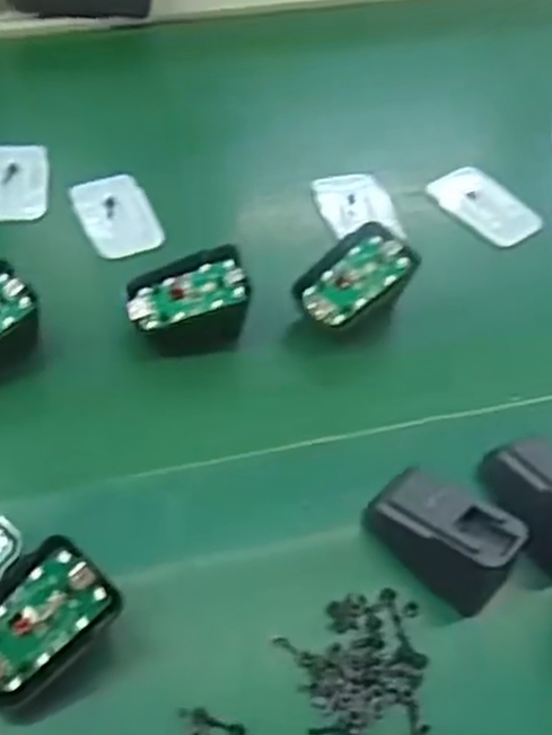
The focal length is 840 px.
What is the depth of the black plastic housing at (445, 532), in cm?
39.4
